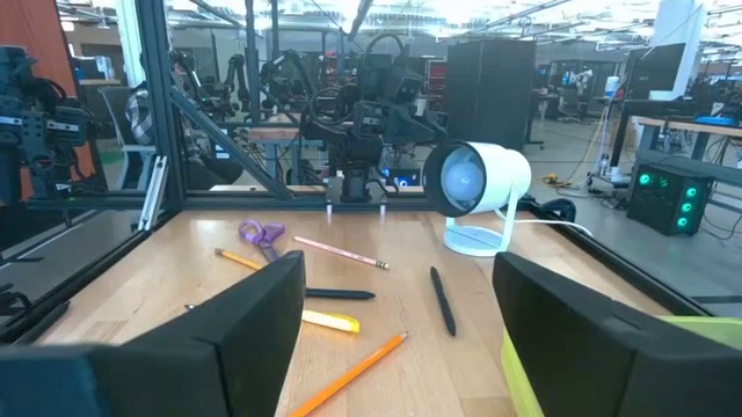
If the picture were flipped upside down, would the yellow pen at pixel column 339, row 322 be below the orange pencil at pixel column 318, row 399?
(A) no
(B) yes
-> (B) yes
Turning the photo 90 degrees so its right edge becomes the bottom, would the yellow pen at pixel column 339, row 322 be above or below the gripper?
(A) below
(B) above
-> (B) above
